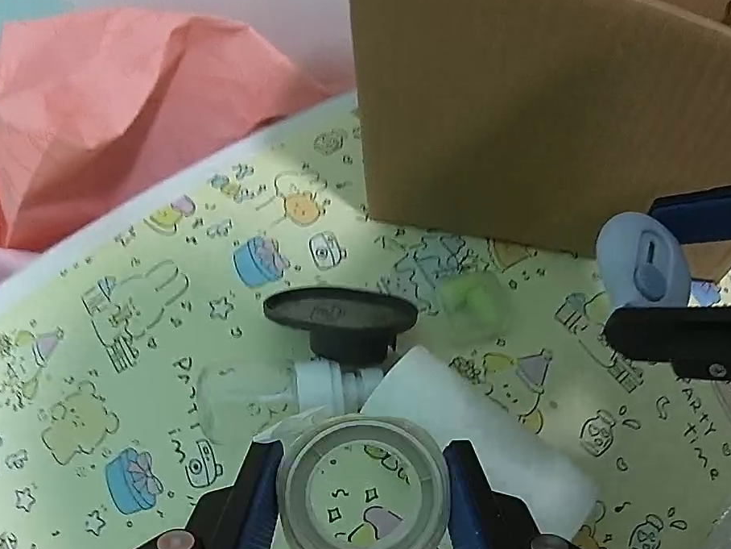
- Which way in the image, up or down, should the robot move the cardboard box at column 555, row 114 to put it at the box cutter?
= down
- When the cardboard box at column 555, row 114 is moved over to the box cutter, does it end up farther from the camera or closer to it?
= closer
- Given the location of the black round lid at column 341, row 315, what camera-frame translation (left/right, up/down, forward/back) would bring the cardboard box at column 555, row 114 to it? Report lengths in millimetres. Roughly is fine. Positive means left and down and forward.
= 85, 80, 43
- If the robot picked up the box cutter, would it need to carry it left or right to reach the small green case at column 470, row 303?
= left
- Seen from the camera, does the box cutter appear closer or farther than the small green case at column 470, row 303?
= closer
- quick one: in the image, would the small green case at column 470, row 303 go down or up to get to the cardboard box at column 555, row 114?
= up
